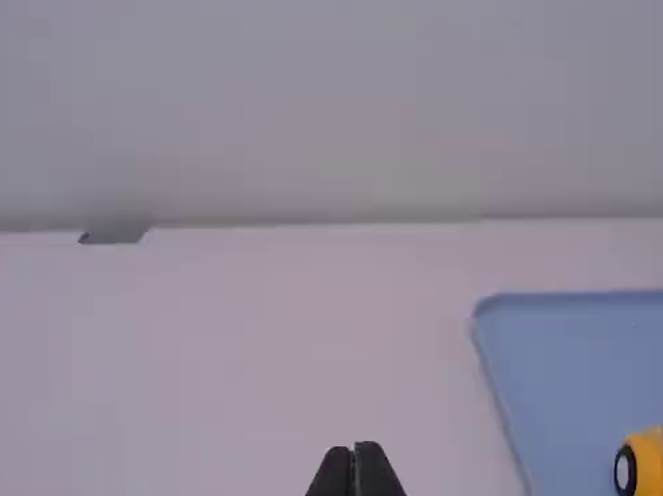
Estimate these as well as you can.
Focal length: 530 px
**What's the camera's distance to the surface at x=579, y=223?**
569 mm

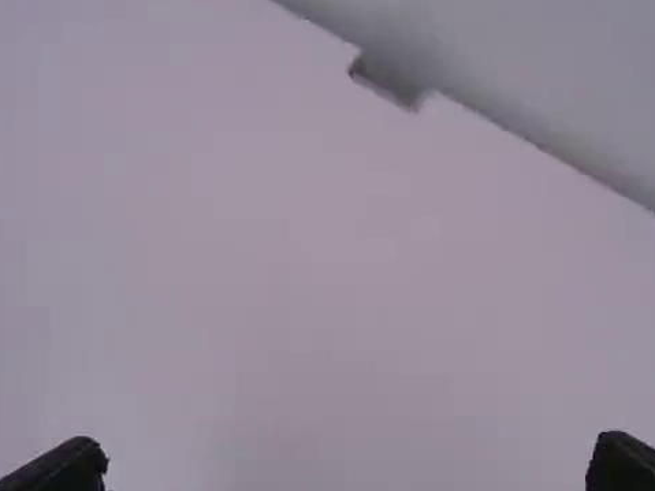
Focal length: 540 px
**What's the camera's distance to the surface at x=311, y=400?**
335 mm

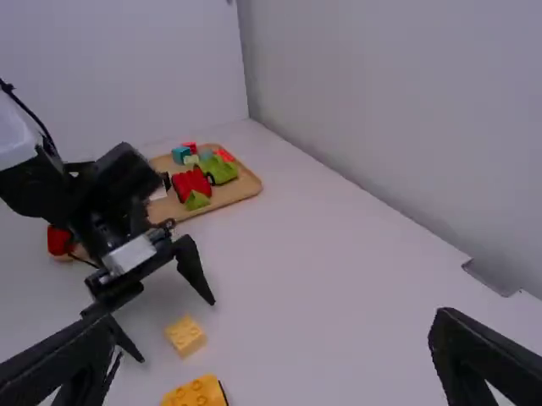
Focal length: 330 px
**What's the camera's distance to the surface at x=489, y=299?**
408 mm

